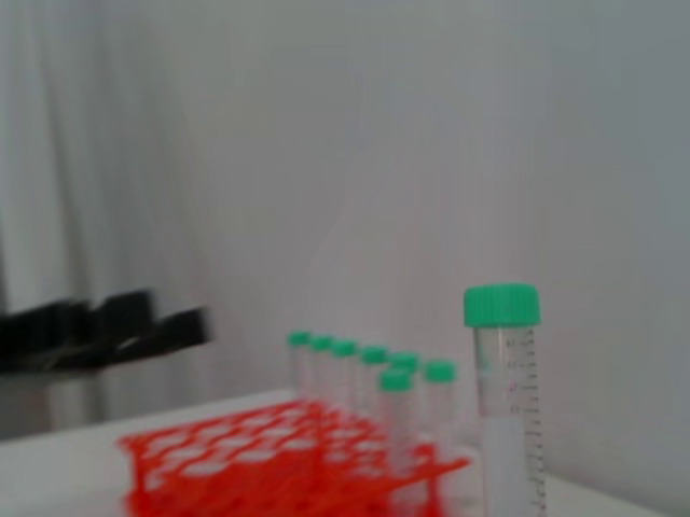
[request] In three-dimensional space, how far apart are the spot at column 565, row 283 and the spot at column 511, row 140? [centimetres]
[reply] 12.6 centimetres
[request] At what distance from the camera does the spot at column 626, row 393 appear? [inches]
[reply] 19.0 inches
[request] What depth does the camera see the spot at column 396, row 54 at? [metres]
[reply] 0.634 metres
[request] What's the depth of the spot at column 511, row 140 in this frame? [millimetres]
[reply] 542 millimetres
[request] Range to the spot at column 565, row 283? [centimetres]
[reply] 51.4 centimetres
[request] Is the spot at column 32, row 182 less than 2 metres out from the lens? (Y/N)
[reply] Y
